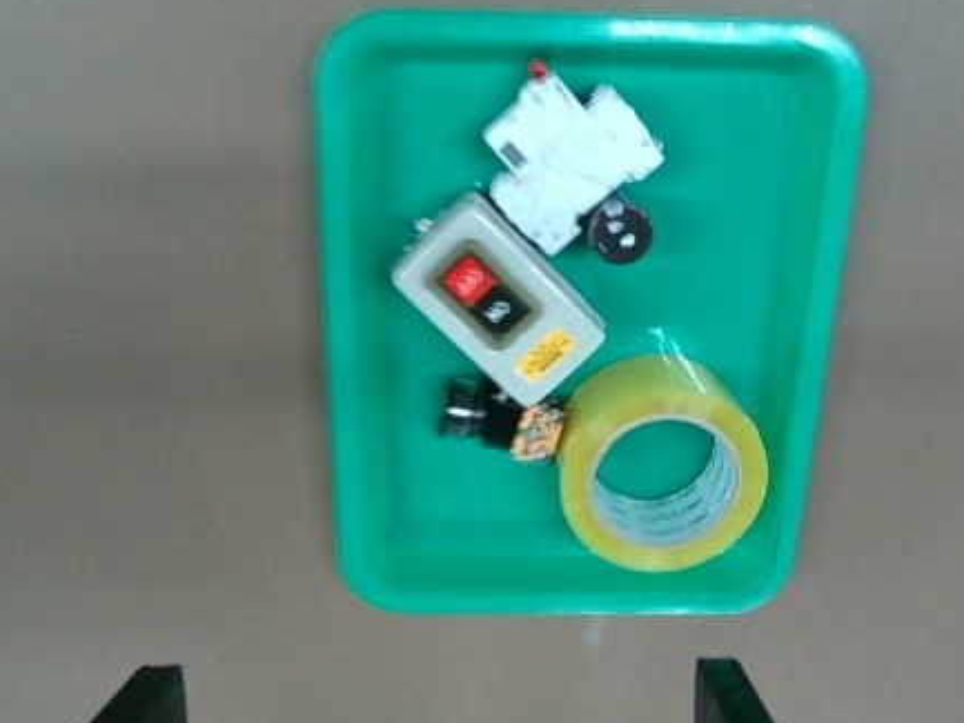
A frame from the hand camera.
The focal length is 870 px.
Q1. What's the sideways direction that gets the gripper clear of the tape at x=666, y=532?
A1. Left.

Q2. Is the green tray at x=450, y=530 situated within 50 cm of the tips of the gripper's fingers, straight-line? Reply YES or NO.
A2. YES.

